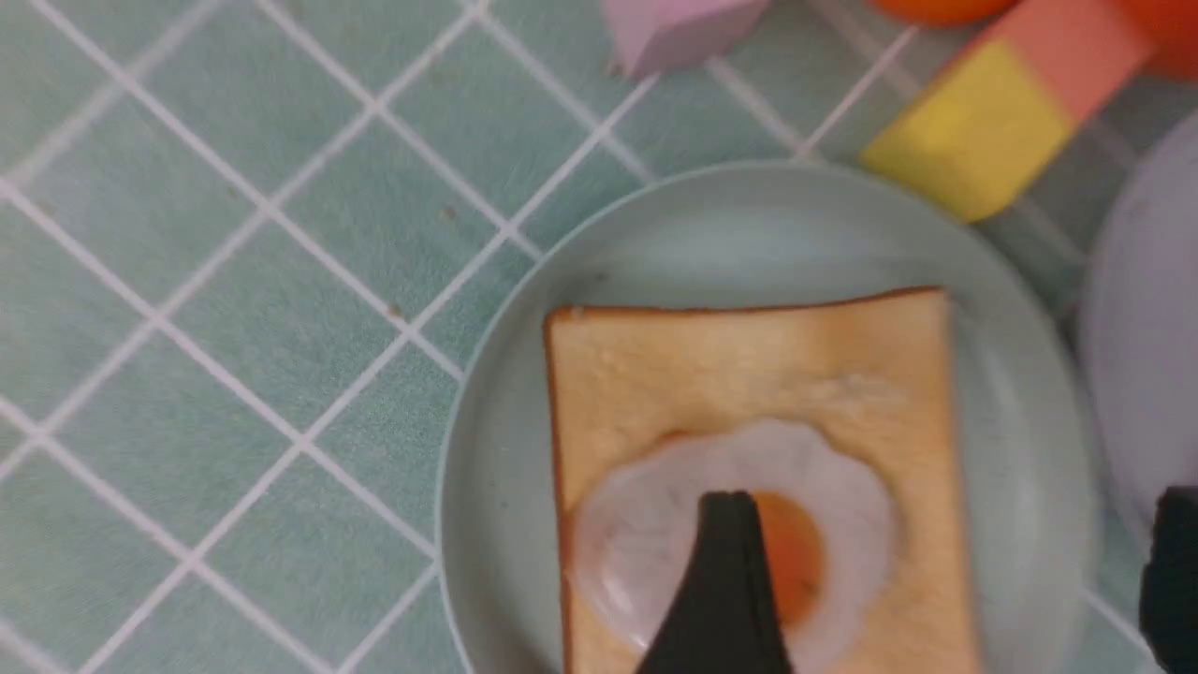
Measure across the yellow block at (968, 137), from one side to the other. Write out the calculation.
True span ≈ 3.8 cm
Edges: (924, 92), (1020, 191)
Span in the image = √((1020 − 924)² + (191 − 92)²) = 138 px
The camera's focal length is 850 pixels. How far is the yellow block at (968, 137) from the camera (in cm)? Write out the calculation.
Depth = focal length × true span / span in the image = 850 × 3.8 / 138 = 23.4 cm
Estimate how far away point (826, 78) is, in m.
0.270
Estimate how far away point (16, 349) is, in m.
0.220
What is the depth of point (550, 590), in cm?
23.1
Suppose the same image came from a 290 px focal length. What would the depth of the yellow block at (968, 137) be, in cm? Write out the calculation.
Depth = focal length × true span / span in the image = 290 × 3.8 / 138 = 8.0 cm
